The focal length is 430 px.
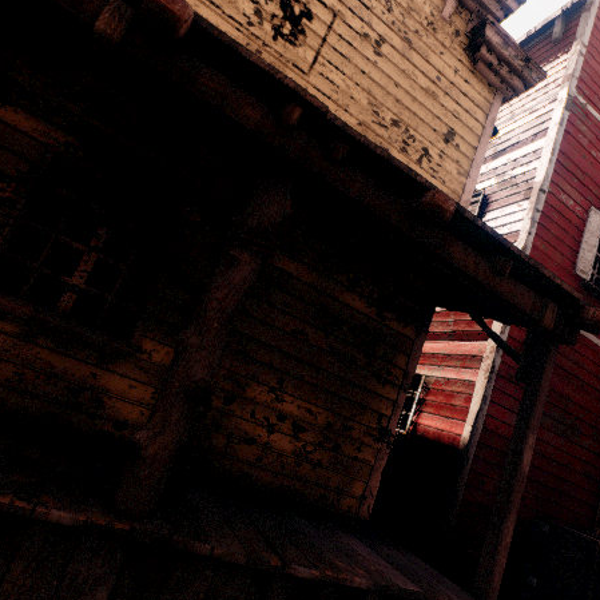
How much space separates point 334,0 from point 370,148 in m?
3.94

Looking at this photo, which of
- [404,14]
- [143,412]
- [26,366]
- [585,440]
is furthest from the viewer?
[585,440]

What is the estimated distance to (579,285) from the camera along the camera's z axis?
24.4 ft

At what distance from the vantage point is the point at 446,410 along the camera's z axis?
22.1ft

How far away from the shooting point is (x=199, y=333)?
9.05ft

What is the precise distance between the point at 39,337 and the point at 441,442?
5575 millimetres

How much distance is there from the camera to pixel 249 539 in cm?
292

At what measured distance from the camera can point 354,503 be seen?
202 inches

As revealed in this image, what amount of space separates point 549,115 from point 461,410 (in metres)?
5.67

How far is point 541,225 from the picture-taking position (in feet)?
23.4

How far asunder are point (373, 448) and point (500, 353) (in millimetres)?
2673

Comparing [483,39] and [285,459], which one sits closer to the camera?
[285,459]

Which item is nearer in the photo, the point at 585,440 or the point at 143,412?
the point at 143,412

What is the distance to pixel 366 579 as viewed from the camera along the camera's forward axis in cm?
294

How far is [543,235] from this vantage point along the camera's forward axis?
7111 mm

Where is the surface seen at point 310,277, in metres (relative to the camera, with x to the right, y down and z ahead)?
(0.14, -0.26, 5.14)

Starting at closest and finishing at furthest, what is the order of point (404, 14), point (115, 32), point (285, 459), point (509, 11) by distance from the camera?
point (115, 32) < point (285, 459) < point (404, 14) < point (509, 11)

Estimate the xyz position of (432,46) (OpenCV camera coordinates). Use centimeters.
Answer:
(192, -365, 625)

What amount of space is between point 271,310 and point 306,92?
2651mm

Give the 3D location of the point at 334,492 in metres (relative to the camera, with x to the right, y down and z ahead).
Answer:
(0.42, 2.33, 5.04)

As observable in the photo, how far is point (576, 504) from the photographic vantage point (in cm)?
697

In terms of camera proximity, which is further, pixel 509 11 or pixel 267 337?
pixel 509 11

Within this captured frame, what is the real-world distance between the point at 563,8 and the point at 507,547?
392 inches
